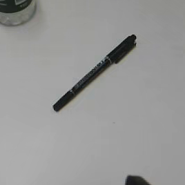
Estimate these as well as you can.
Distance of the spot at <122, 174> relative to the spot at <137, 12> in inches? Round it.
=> 9
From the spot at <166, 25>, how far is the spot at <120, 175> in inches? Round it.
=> 8
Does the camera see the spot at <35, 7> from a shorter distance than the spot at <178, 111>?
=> No
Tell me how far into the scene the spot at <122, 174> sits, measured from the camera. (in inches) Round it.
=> 14
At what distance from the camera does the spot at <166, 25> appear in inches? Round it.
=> 18
